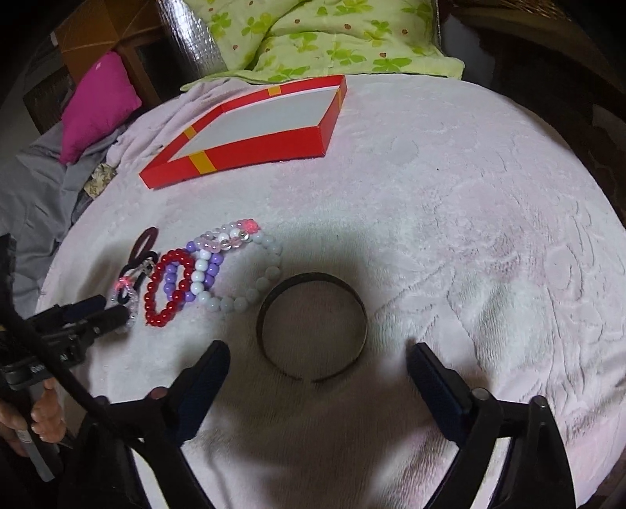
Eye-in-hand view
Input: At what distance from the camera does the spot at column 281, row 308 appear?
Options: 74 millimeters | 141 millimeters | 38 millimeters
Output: 141 millimeters
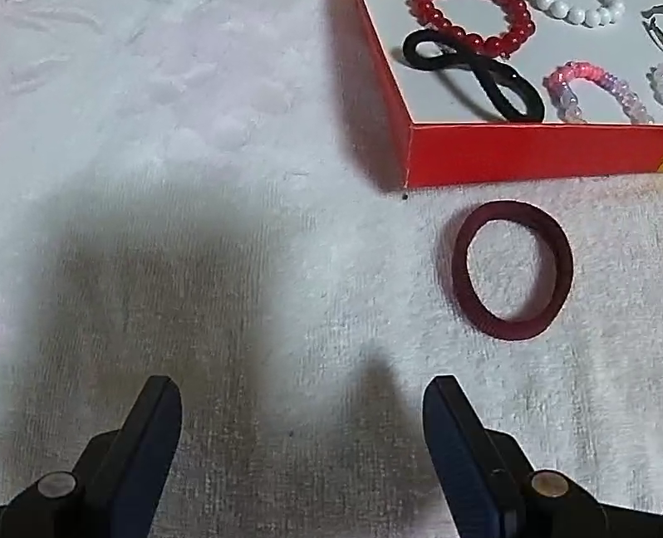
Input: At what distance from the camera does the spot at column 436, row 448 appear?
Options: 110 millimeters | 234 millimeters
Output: 110 millimeters
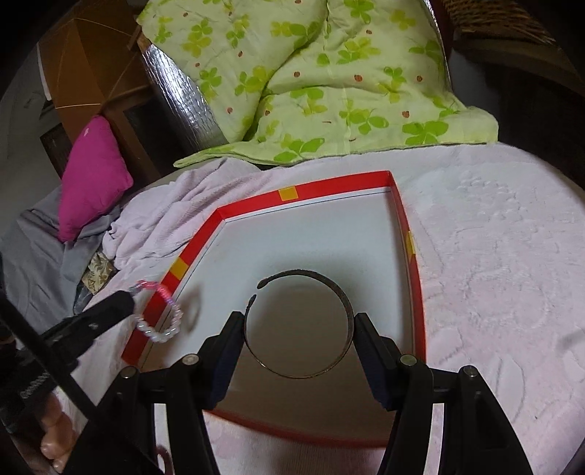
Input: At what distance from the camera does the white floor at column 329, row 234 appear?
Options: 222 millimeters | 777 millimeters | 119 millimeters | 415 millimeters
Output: 222 millimeters
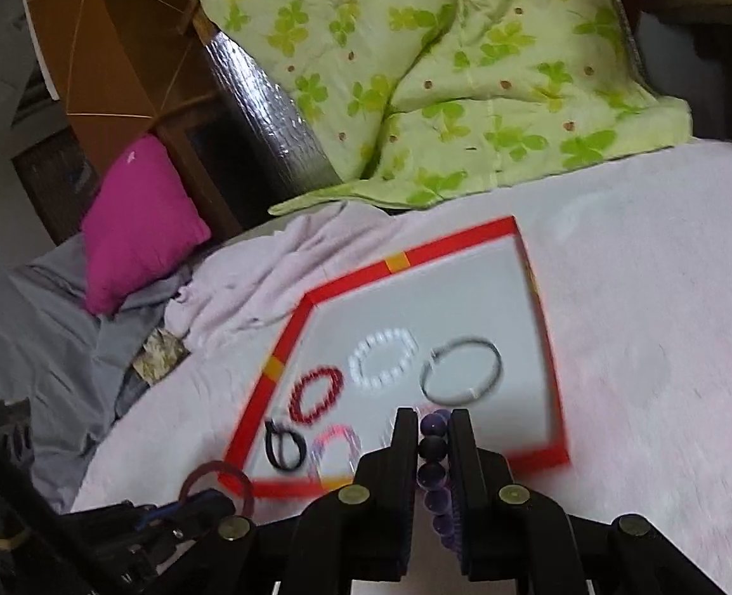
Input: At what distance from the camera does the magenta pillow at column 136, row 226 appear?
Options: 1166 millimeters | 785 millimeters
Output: 785 millimeters
